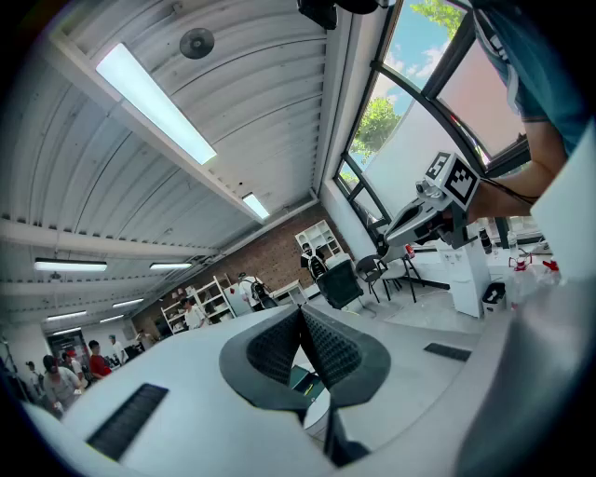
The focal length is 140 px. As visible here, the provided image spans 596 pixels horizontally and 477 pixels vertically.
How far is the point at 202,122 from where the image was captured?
1121mm

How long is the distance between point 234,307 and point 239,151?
13.860 feet

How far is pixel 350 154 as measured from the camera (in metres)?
2.680

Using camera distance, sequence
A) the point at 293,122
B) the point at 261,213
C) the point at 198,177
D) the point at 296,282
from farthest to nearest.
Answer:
the point at 296,282 → the point at 261,213 → the point at 293,122 → the point at 198,177

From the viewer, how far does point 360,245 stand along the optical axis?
3851 millimetres

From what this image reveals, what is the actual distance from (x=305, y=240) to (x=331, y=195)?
1673 mm

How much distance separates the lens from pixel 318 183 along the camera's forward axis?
3.919 meters

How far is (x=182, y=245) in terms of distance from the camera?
122.26 inches

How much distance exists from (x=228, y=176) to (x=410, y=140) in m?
2.793

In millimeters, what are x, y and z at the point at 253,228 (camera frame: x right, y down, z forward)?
(-1627, -226, 4822)

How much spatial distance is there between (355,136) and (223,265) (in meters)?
5.362

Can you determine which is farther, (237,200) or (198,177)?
(237,200)

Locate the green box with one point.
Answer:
[304, 380]

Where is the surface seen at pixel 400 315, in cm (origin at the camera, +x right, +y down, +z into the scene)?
(146.0, 116.4, 161.2)

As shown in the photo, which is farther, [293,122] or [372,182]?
[372,182]

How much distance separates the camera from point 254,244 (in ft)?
15.585

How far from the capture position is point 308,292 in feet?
14.880

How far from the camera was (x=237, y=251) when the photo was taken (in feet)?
15.510
